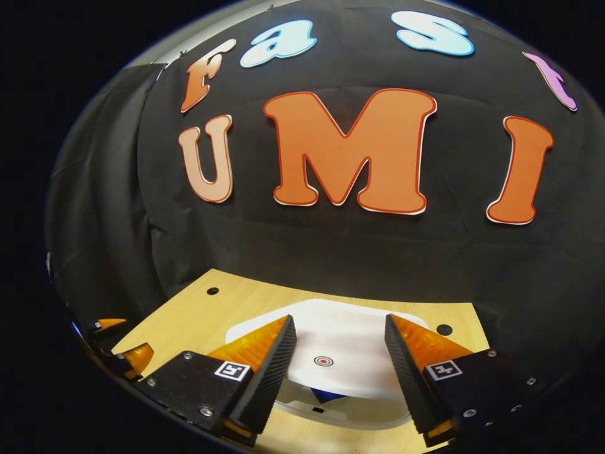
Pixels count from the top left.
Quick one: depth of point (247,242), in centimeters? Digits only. 62.7
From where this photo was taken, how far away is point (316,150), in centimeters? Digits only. 37.8
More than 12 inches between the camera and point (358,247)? yes
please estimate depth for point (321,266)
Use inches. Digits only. 21.9
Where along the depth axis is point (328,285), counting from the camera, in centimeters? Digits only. 59.3
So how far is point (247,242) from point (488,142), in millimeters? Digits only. 702
